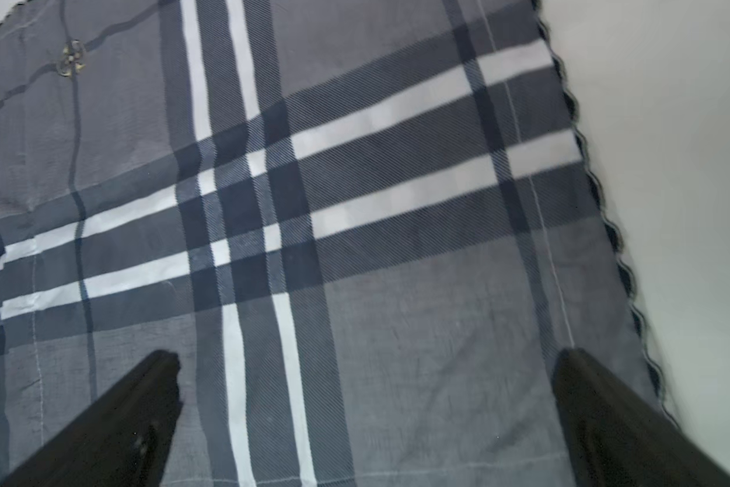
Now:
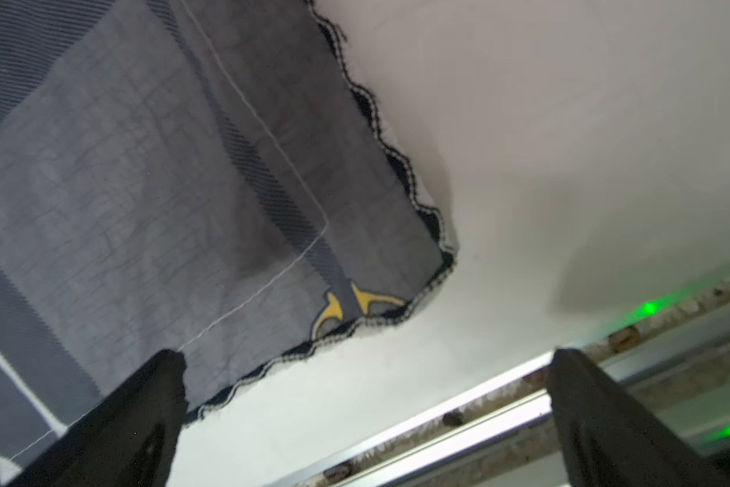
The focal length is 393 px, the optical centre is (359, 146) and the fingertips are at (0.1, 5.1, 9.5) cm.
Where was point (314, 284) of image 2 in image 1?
[568, 480]
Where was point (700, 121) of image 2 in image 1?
out of view
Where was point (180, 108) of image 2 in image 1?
[511, 313]
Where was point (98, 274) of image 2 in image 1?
[398, 384]
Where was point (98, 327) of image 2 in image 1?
[379, 420]
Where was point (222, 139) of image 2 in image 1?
[541, 348]
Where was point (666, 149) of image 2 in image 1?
out of view
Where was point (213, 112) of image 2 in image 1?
[540, 329]
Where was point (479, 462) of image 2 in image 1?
out of view
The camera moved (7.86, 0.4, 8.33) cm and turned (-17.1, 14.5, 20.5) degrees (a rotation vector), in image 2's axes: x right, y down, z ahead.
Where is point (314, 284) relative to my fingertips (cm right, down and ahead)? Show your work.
Match in image 1: (568, 480)
Lens distortion: small
Corrected for the turn = (568, 480) rotated by (17.1, -14.5, -20.5) degrees = (494, 242)
Shift in x = 494 - 314 = 180 px
Pixels from centre = 494 - 359 = 135 px
Depth = (focal length * move right - pixels from centre * move ahead) / shift = (393 * 7.86 - 135 * 8.33) / 180 = (3088.98 - 1124.55) / 180 = 1964.43 / 180 = 10.9 cm
Right of the camera ≈ -1.2 cm
Down from the camera ≈ 3.6 cm
Offset = (right, down, depth) - fingertips = (-1.2, 3.6, 10.9) - (0.1, 5.1, 9.5) = (-1.3, -1.5, 1.4) cm
Would the fingertips close on that exact spot? no
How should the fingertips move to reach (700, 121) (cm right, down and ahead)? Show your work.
Match in image 1: out of view, so can't triangulate
Depth ≈ 8.9 cm
Right of the camera = (x - centre x) * depth / focal length = (700 - 359) * 8.9 / 393 = 7.7 cm
Down from the camera = (y - centre y) * depth / focal length = (121 - 146) * 8.9 / 393 = -0.6 cm
Offset = (right, down, depth) - fingertips = (7.7, -0.6, 8.9) - (0.1, 5.1, 9.5) = (7.6, -5.7, -0.6) cm
Would the fingertips close on that exact spot? no
